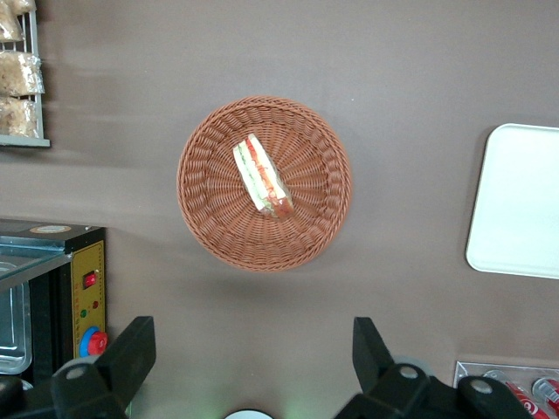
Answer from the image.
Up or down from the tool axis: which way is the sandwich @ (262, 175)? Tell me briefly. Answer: It's up in the gripper's frame.
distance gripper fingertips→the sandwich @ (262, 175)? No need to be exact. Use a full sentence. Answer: The straight-line distance between the gripper tips and the sandwich @ (262, 175) is 37 centimeters.
